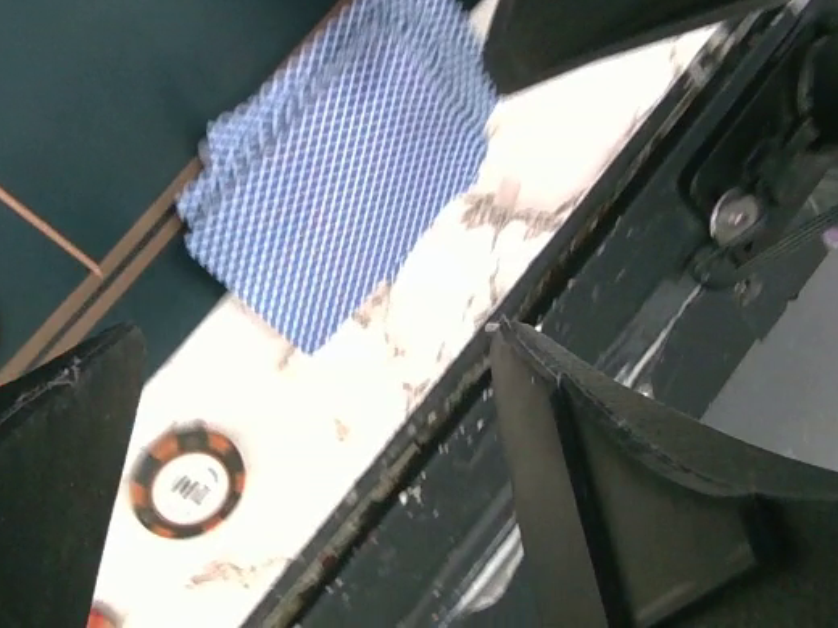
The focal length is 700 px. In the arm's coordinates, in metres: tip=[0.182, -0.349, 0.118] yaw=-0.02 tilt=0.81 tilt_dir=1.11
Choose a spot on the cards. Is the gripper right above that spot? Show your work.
Cards: pixel (342, 169)
Going straight down, the gripper lands at: (218, 268)
Offset right in the image ≈ 0.042 m
Offset up in the image ≈ 0.031 m
Image right, in the arm's axes = (cos(yaw), sin(yaw)) = (cos(-0.02), sin(-0.02)) = (1.000, -0.020)
Image up, in the arm's axes = (-sin(yaw), cos(yaw)) = (0.020, 1.000)
Move = offset right * image right + offset up * image up = 0.042 * (1.000, -0.020) + 0.031 * (0.020, 1.000) = (0.043, 0.030) m
Target = tip + move = (0.182, -0.349) + (0.043, 0.030) = (0.225, -0.319) m
Distance to move = sqrt(0.043^2 + 0.030^2) = 0.052 m
Lined up (within 0.02 m)? 0.052 >= 0.02, so no
